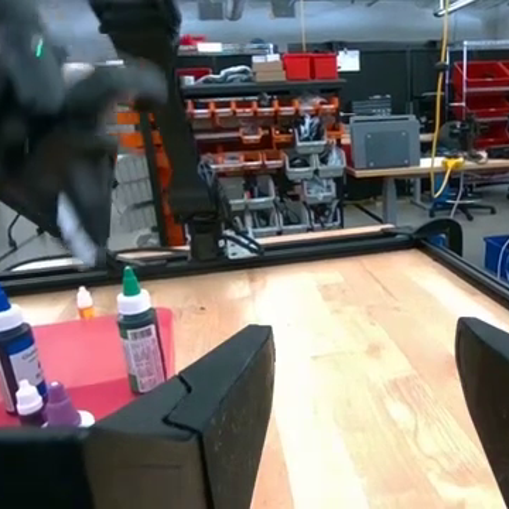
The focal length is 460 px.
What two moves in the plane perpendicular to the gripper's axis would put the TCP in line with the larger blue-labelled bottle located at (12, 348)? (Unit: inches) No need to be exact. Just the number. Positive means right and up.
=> (-11, -6)
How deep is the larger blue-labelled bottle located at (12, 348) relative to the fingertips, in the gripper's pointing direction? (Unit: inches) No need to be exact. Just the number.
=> 10
